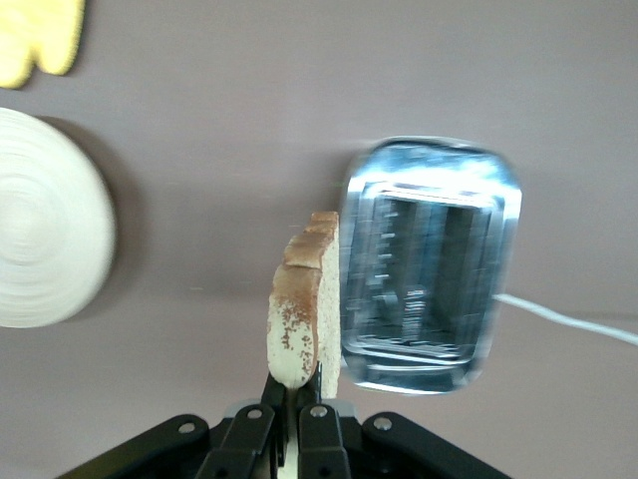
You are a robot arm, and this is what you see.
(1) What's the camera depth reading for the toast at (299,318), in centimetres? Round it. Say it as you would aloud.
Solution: Fourteen centimetres.
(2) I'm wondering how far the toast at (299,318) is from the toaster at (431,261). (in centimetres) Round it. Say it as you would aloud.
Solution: Twenty-five centimetres.
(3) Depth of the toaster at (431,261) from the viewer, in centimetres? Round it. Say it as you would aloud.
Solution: Thirty-six centimetres.
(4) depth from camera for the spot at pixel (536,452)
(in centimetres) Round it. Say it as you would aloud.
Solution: Fifty-eight centimetres.
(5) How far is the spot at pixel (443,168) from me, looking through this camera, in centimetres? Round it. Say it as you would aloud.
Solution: Thirty-four centimetres.
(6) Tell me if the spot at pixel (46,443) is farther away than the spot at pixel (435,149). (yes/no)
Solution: Yes.
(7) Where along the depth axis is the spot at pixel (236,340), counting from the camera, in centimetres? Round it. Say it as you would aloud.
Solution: Fifty-eight centimetres.
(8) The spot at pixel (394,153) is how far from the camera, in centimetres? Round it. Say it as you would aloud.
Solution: Thirty-four centimetres.
